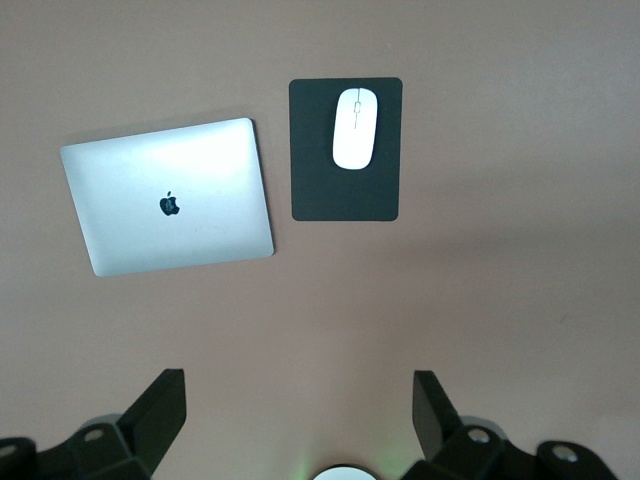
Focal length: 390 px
**Let me know the depth of the point at column 218, row 169. Give it in millimeters. Spell it out.**
five hundred eighty-four millimetres

**Find a laptop and give the pixel. Answer n/a if you can't see it.**
column 168, row 209

**Estimate depth: the point at column 346, row 372. Give it in millimeters. Spell it out.**
six hundred sixty-two millimetres

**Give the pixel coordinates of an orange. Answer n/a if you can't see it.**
n/a

**How far from the point at column 384, row 58 is the mouse at column 355, row 126 (millimeters)? Spell it out. Answer n/a if you can't see it.**
one hundred four millimetres

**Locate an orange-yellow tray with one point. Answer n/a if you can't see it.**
n/a

